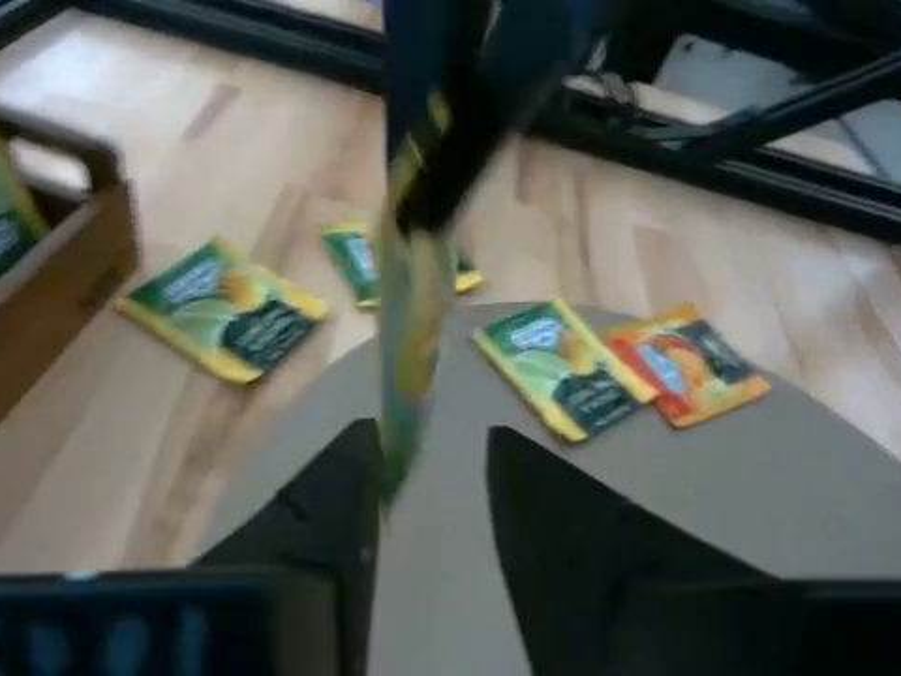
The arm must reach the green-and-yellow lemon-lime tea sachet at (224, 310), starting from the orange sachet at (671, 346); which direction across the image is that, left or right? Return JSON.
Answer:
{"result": "left"}
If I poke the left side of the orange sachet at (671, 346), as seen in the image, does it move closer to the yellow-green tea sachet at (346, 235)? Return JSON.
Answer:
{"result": "no"}
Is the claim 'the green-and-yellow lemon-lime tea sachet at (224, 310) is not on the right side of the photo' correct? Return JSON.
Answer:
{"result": "yes"}
